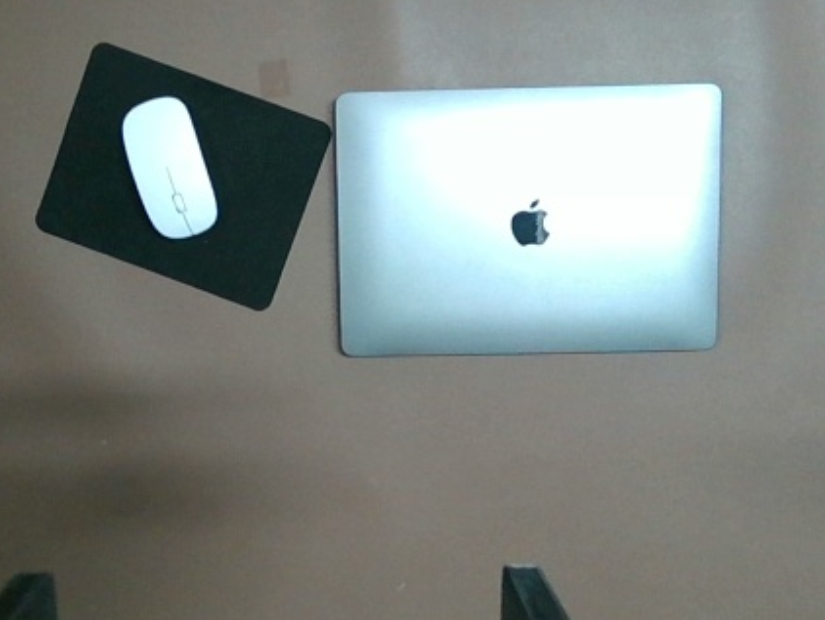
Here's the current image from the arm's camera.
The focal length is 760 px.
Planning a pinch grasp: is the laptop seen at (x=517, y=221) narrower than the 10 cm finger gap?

Nope.

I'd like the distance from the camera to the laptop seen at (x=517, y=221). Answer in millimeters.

Roughly 604 mm.

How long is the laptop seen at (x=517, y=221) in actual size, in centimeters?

Roughly 30.1 cm.

